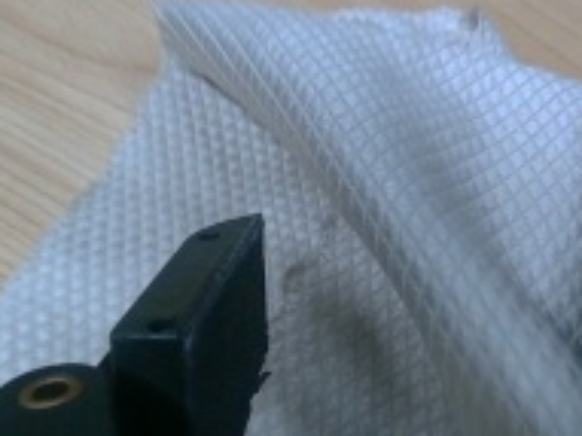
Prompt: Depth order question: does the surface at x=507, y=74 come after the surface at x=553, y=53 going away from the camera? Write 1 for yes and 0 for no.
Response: 0

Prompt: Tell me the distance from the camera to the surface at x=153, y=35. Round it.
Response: 17 cm.

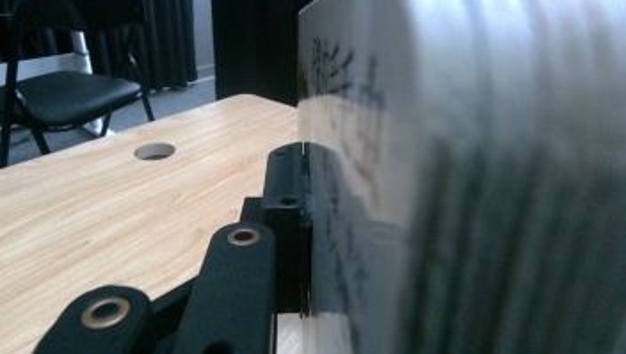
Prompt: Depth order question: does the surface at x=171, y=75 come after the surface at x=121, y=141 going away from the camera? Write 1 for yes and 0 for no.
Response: 1

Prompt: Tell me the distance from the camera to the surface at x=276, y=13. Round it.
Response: 120 cm.

